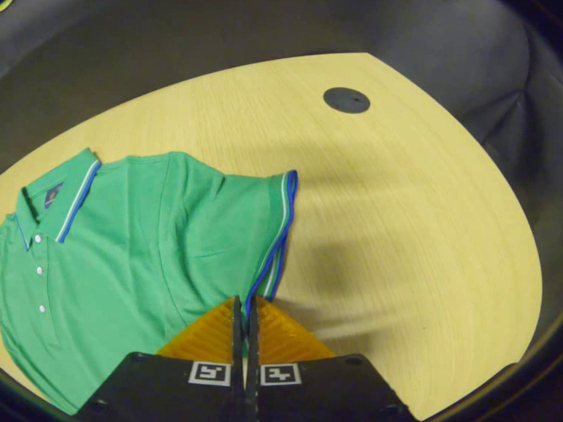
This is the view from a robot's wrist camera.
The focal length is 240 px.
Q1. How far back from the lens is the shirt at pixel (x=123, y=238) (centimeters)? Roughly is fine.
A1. 16

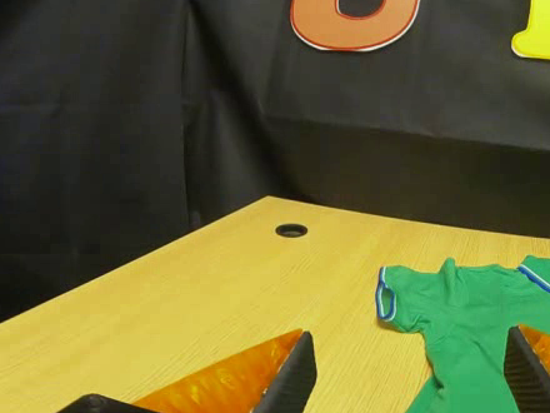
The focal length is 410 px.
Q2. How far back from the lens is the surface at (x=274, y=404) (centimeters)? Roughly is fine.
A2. 10

